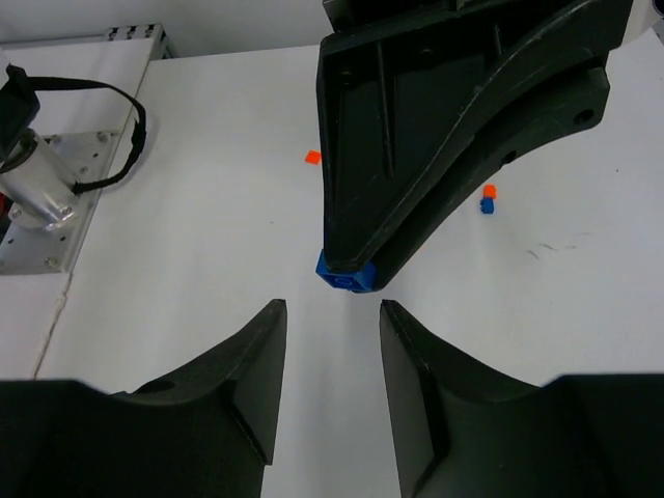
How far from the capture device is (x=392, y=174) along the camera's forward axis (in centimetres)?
13.6

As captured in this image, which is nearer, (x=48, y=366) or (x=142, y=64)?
(x=48, y=366)

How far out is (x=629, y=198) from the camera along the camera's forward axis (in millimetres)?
406

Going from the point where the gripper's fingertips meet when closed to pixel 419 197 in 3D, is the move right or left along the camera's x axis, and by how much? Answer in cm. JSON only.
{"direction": "right", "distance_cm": 2.9}

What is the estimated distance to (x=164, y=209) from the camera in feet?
1.479

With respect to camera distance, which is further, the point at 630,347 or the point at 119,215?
the point at 119,215

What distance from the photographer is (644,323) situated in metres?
0.343

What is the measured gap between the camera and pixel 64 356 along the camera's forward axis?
1.222 feet

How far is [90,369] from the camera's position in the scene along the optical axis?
0.364 metres

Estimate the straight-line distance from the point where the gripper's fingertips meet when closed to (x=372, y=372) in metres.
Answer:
0.211

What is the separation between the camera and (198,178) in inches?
18.48

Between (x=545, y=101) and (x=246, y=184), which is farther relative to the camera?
(x=246, y=184)

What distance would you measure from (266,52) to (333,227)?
0.535m

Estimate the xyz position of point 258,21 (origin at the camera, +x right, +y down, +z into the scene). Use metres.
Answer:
(-0.126, -0.364, 0.632)

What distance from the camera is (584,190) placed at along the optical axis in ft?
1.365

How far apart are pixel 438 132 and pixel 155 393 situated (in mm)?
113

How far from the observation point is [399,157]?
5.44 inches

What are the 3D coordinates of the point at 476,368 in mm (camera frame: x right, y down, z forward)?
(29, 24, 86)

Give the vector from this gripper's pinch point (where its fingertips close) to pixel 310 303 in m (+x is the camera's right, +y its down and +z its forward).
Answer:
(-0.024, 0.024, 0.231)

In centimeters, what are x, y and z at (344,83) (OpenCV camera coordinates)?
(0.2, -6.5, 15.6)

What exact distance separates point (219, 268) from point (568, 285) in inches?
12.95

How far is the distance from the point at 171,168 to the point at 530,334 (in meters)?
0.423

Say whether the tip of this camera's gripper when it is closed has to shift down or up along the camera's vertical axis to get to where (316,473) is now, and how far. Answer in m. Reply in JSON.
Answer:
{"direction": "down", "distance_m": 0.145}

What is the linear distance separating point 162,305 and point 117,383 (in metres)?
0.077

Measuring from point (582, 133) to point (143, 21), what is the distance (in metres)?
0.655

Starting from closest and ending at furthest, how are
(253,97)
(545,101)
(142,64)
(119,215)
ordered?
(545,101), (119,215), (253,97), (142,64)

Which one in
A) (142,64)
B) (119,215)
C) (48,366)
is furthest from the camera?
(142,64)
